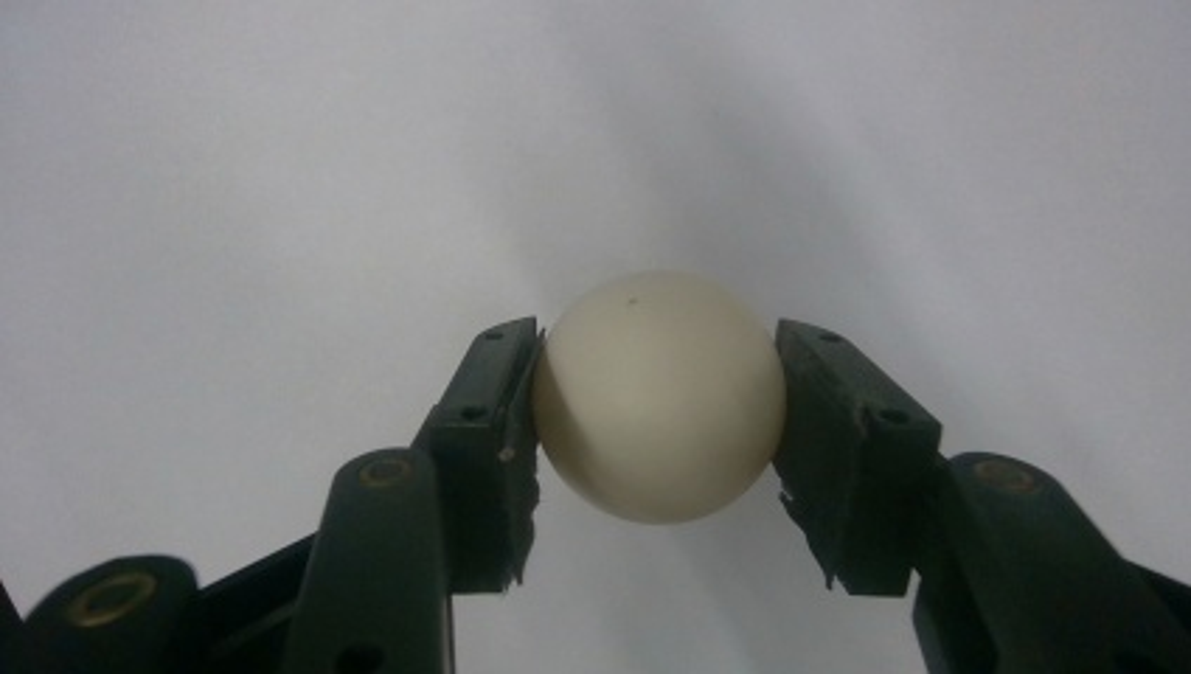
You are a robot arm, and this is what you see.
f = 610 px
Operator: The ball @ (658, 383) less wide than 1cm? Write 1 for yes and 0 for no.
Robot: 0
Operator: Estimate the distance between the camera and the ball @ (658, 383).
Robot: 7.2cm
